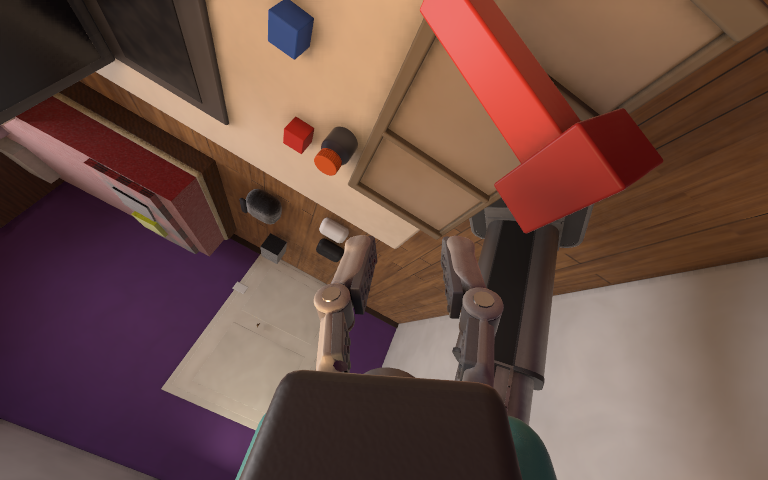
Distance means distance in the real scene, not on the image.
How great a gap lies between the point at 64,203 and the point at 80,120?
7.367ft

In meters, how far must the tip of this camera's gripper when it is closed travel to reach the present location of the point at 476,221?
1.321

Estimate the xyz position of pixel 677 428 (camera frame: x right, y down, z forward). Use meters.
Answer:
(1.258, 0.808, 1.160)

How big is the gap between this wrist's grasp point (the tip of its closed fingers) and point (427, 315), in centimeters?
378.4

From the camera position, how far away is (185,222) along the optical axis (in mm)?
2693

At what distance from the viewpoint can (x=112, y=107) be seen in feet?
7.692

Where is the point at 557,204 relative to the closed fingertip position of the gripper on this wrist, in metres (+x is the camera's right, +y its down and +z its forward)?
(0.089, -0.031, 0.036)

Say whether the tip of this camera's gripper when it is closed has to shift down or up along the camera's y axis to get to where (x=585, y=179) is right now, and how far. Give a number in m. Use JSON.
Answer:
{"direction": "up", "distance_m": 0.042}

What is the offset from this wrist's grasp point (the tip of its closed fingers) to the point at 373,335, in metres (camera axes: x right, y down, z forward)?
(-0.184, 1.568, 4.356)

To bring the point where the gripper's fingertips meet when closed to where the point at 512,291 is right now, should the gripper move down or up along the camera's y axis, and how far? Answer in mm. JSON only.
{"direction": "down", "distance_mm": 186}

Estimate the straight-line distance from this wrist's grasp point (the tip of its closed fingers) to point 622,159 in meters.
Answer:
0.123

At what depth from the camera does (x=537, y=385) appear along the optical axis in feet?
2.998

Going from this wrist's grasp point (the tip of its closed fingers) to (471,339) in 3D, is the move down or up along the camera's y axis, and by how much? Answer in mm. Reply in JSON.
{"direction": "down", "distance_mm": 19}

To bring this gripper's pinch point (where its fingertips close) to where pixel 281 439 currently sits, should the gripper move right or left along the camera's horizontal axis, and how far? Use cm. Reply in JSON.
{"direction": "left", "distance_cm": 2.3}

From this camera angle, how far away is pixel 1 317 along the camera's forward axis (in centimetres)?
305.4

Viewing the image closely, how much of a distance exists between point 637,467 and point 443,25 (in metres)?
1.888

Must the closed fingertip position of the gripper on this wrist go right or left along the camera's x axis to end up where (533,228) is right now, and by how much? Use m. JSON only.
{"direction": "right", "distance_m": 0.085}

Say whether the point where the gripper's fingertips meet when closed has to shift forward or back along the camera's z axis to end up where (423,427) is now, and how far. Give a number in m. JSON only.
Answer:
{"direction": "back", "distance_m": 0.087}

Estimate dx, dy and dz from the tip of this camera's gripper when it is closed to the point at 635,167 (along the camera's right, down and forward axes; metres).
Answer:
(0.119, -0.048, 0.020)

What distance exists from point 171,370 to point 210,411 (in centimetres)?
71.4
